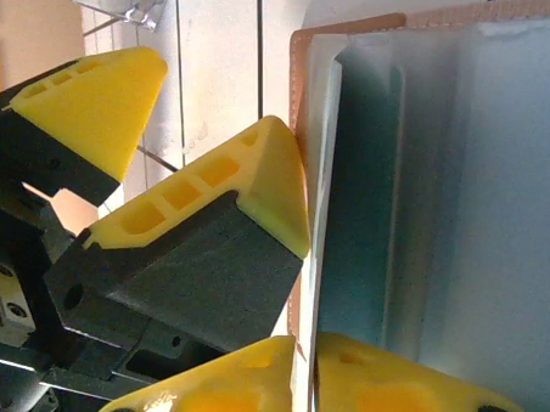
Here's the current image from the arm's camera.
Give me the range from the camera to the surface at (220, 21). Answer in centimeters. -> Looks like 19.9 centimeters.
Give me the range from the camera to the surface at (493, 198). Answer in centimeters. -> Looks like 8.5 centimeters.
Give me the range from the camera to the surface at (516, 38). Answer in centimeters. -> Looks like 7.8 centimeters.
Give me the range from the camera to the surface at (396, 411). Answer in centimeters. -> Looks like 7.2 centimeters.
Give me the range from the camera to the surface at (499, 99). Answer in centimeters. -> Looks like 8.2 centimeters.
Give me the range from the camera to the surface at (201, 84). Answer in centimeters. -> Looks like 23.1 centimeters.
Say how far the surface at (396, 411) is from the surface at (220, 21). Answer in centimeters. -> They're about 17.2 centimeters apart.
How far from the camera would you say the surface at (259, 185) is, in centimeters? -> Around 12.1 centimeters.
